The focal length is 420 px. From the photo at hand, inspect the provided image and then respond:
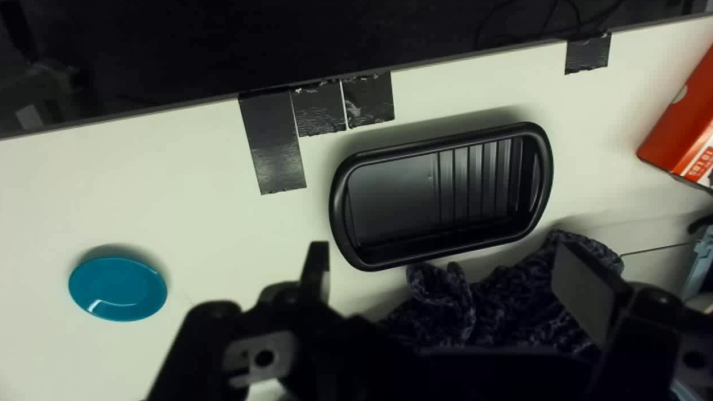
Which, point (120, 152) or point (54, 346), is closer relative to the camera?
point (120, 152)

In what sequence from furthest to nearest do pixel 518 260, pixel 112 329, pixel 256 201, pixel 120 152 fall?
pixel 518 260 → pixel 112 329 → pixel 256 201 → pixel 120 152

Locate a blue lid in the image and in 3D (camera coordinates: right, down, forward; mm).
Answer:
[118, 288], at (-269, 100, 473)

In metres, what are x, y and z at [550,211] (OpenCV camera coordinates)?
(0.249, 0.014, 0.534)

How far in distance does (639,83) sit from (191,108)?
1.581 ft

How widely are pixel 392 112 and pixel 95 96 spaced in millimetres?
910

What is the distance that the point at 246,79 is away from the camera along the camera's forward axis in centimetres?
106.5

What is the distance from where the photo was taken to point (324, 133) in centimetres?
43.5

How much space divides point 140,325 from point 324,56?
0.783 metres

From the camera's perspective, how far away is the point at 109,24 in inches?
37.94

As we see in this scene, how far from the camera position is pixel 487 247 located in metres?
0.508

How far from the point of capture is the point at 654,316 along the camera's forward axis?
10.5 centimetres

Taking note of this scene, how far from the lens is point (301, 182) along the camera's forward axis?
1.499 ft

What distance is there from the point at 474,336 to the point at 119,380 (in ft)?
1.498

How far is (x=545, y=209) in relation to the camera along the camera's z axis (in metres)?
0.531

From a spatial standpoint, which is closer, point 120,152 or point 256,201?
point 120,152

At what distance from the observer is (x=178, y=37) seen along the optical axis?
0.997 meters

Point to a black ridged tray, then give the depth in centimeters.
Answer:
(442,196), 49.0 centimeters

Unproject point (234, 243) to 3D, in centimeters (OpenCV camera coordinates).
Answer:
(-13.9, 5.0, 47.8)
